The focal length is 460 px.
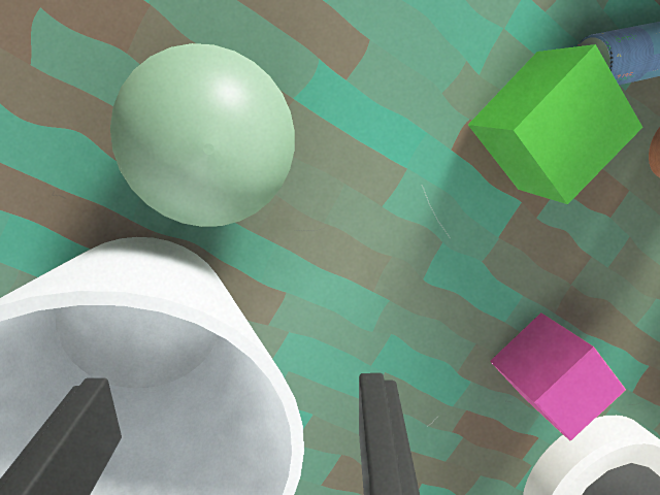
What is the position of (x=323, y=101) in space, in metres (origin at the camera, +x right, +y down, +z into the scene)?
(-0.002, -0.054, 0.170)

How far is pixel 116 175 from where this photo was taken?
0.160m

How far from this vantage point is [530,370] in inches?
8.29

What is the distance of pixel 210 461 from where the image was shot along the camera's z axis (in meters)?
0.147

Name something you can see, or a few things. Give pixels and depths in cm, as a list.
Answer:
- cup (153,372): 18.2 cm
- block (557,122): 16.4 cm
- ball (202,134): 11.4 cm

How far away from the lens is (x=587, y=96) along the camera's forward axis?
164mm

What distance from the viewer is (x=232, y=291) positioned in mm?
184

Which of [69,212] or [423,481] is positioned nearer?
[69,212]

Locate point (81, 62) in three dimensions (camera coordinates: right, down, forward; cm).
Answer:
(-7.9, -5.9, 14.7)

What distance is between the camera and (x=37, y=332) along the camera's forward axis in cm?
15.3

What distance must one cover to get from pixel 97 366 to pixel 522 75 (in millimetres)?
199

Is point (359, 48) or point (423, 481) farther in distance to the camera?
point (423, 481)

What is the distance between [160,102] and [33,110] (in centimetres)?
6.4

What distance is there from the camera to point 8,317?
87 millimetres

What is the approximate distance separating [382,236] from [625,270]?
0.448 feet

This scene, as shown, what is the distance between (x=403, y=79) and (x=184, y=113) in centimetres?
9.5

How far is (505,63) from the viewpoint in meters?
0.184
